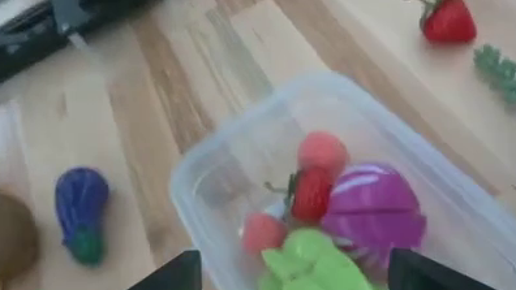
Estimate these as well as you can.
The strawberry at (446, 22) lies roughly 0.24 meters from the fingertips.
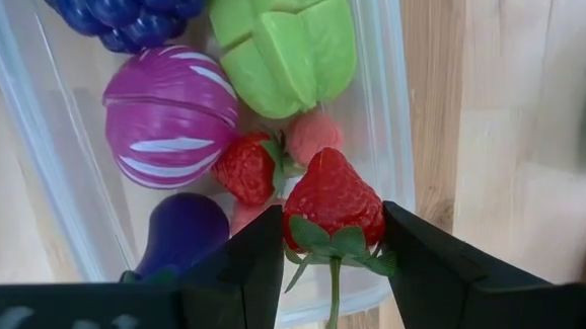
The red strawberry at (246, 169) lies roughly 0.04 meters from the fingertips.
